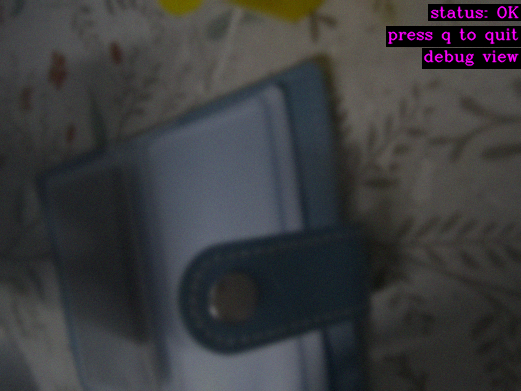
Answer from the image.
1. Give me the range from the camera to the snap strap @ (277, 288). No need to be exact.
3 inches.
